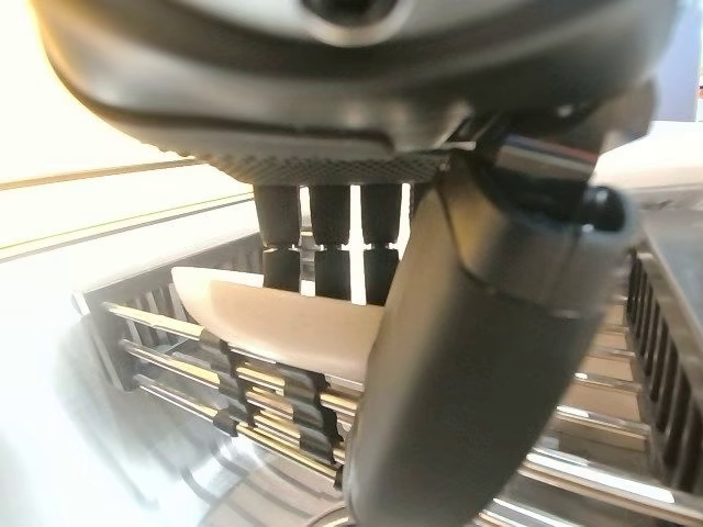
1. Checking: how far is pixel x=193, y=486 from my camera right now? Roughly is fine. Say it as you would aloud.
Thirty-two centimetres.
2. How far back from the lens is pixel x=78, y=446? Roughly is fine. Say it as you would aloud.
Twenty-four centimetres.
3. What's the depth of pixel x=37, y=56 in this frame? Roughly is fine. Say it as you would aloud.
Thirty-two centimetres.
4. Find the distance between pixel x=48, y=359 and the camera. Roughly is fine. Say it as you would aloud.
Twenty-three centimetres.
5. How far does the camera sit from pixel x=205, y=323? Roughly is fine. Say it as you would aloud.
Thirteen centimetres.
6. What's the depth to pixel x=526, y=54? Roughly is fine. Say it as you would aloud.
Four centimetres.
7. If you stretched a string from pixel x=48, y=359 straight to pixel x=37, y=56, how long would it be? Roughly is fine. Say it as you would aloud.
Thirty-one centimetres.
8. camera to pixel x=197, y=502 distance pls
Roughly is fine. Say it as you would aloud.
Thirty-two centimetres.
